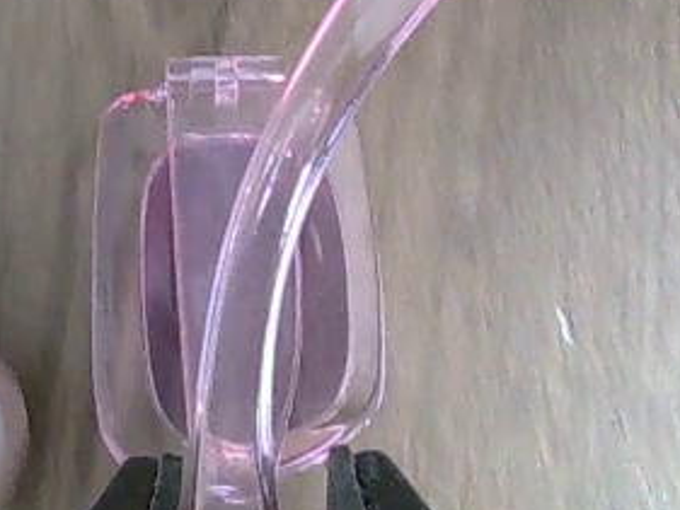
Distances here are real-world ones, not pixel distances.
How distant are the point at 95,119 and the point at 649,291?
11.6cm

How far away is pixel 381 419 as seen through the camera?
0.189 meters

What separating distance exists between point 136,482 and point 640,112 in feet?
0.443

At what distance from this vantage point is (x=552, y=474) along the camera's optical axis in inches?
7.30

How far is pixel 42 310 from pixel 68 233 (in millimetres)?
17

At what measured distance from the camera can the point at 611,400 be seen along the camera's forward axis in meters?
0.184

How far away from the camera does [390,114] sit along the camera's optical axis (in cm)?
19.0

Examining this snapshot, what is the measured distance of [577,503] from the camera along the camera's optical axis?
18.5 cm

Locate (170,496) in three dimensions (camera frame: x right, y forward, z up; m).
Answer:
(-0.014, 0.081, -0.020)

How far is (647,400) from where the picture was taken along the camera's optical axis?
0.184 meters

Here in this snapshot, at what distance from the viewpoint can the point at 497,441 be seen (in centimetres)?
18.7

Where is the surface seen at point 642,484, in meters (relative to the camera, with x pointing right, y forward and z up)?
(0.055, 0.184, -0.042)

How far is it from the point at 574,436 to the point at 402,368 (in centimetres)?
3.4

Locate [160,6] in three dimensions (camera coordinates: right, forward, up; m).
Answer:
(-0.038, 0.195, 0.053)

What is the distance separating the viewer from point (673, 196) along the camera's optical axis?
18.4 centimetres

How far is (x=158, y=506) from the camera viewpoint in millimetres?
79
